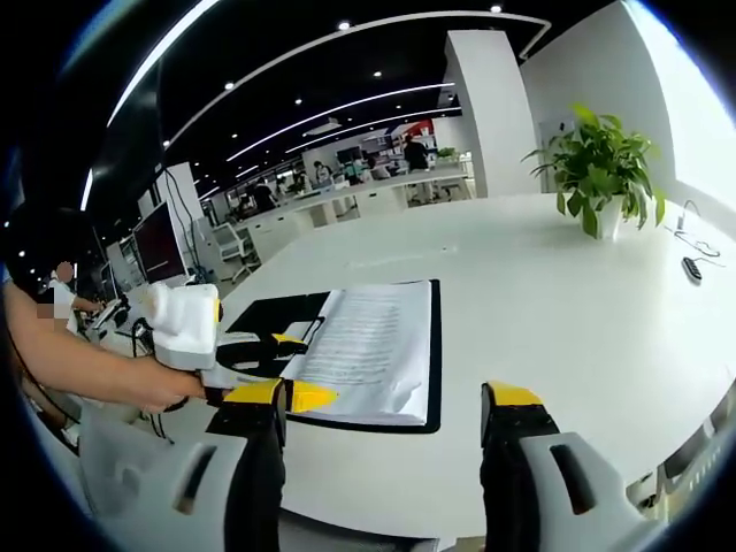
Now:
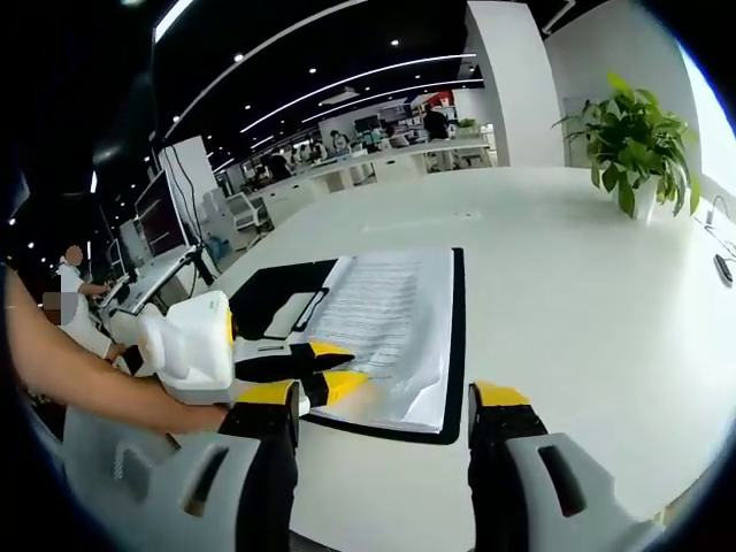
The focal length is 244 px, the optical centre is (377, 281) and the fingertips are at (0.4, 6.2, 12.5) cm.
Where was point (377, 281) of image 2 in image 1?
[365, 309]
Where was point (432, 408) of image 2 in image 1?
[417, 406]
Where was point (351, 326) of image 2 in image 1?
[345, 345]
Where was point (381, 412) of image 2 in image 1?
[373, 410]
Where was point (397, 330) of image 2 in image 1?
[384, 347]
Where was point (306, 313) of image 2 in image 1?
[306, 338]
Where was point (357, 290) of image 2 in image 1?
[348, 317]
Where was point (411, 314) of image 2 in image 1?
[395, 335]
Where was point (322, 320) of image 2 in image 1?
[320, 342]
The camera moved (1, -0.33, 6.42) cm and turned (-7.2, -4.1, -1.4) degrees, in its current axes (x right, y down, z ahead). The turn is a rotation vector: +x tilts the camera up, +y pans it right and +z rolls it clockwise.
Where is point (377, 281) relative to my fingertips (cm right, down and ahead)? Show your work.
Match in image 1: (365, 309)
Lens distortion: small
With the camera's turn undone = (365, 309) rotated by (7.2, 4.1, 1.4) degrees = (382, 278)
Shift in x = 382 − 377 = 5 px, too small to triangulate
Depth by eye ≈ 36.6 cm
Right of the camera = (x − centre x) × depth / focal length = (377 − 377) × 36.6 / 244 = 0.0 cm
Down from the camera = (y − centre y) × depth / focal length = (281 − 281) × 36.6 / 244 = 0.0 cm
From the fingertips = (right, down, depth) − fingertips = (0.0, 0.0, 36.6) − (0.4, 6.2, 12.5) = (-0.4, -6.2, 24.1) cm
Would closing now pinch that exact spot? no
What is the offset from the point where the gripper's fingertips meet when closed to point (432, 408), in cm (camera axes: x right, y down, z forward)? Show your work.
Match in image 1: (417, 406)
Lens distortion: large, but it has little effect on this depth
With the camera's turn undone = (417, 406) rotated by (7.2, 4.1, 1.4) degrees = (430, 372)
Shift in y = 372 − 408 = -36 px
Pixels from centre = 372 − 281 = 91 px
Depth = (focal length × move down − pixels from centre × move ahead) / shift = (244 × (-0.33) − 91 × 6.42) / (-36) = (-80.52 − 584.22) / (-36) = -664.74 / (-36) = 18.5 cm
Right of the camera ≈ 4.7 cm
Down from the camera ≈ 11.0 cm
From the fingertips = (right, down, depth) − fingertips = (4.7, 11.0, 18.5) − (0.4, 6.2, 12.5) = (4.3, 4.8, 6.0) cm
Would closing now pinch that exact spot? no
